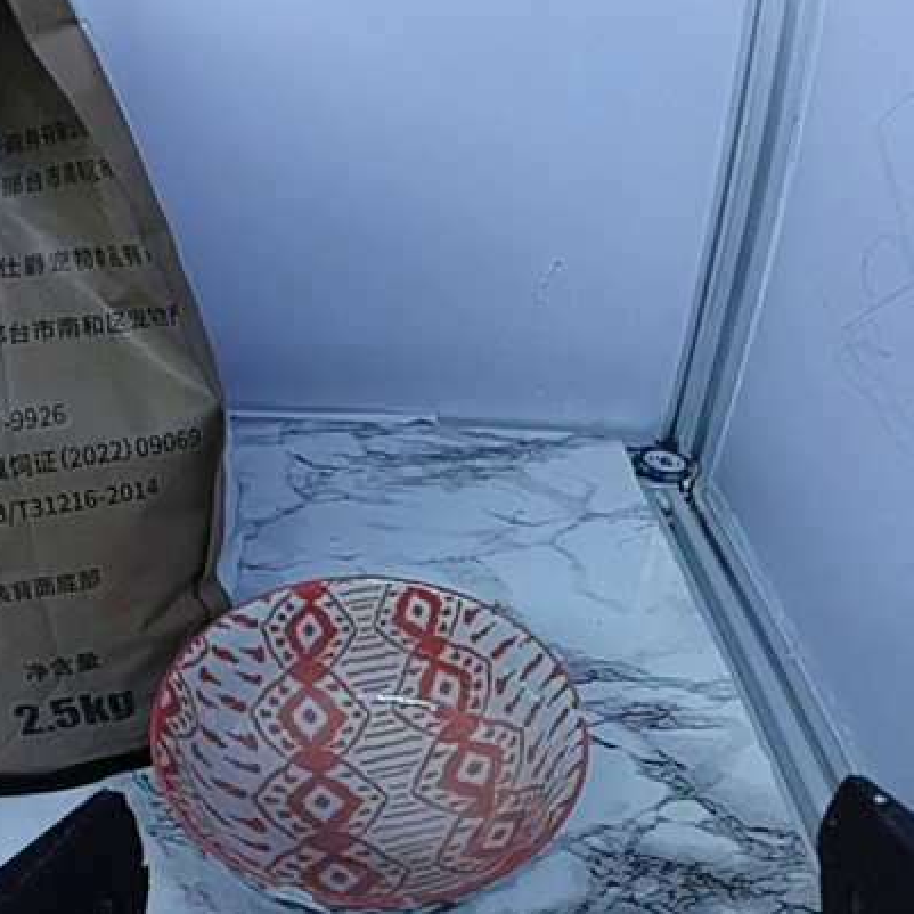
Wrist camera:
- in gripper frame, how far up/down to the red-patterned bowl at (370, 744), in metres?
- down 0.107 metres
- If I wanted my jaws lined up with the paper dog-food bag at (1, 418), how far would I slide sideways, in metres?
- left 0.118 metres
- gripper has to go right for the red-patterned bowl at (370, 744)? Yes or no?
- no
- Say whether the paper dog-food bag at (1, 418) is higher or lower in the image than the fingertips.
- higher
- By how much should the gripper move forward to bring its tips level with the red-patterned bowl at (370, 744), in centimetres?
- 11.7 centimetres
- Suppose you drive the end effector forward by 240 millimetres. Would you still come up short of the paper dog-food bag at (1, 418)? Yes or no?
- no
